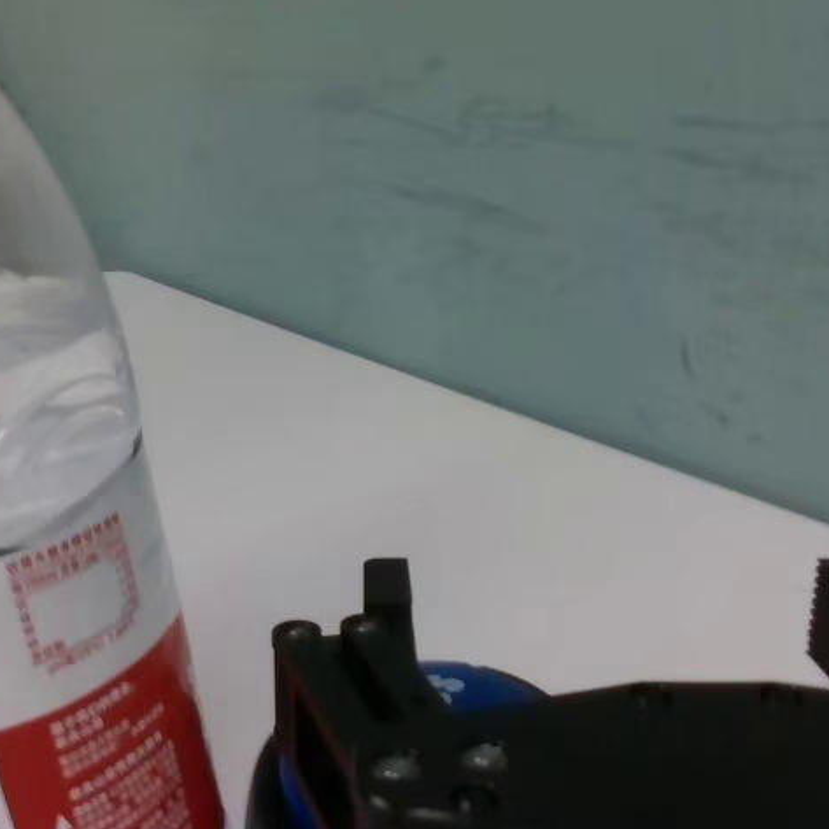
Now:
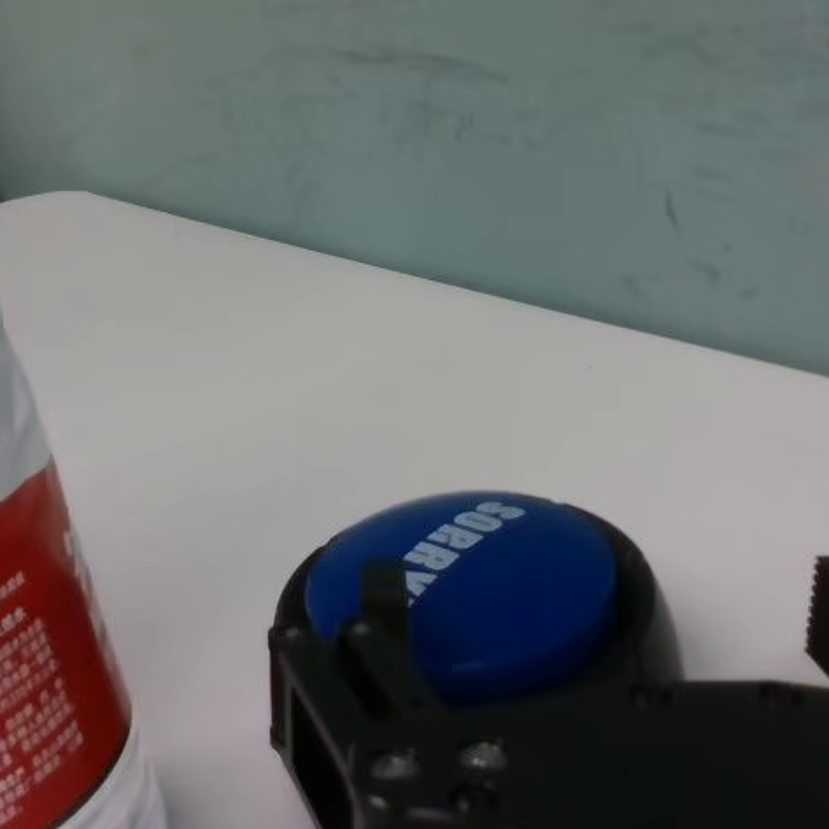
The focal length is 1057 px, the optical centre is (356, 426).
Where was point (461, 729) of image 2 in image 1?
on the gripper
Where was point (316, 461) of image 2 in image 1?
hidden
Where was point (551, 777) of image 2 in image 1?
on the gripper
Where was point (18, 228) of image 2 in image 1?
hidden
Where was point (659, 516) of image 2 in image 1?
hidden
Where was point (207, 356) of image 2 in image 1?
[263, 464]
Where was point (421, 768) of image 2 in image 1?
on the gripper
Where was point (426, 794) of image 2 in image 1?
on the gripper
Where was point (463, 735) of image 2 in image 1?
on the gripper
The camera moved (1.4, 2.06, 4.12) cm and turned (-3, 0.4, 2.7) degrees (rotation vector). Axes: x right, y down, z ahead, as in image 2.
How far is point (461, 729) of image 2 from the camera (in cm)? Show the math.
Match in image 1: it moves with the camera, so can't triangulate
Estimated depth ≈ 11.6 cm
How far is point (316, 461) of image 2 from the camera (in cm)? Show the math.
Match in image 1: hidden, so can't triangulate
Estimated depth ≈ 30.8 cm
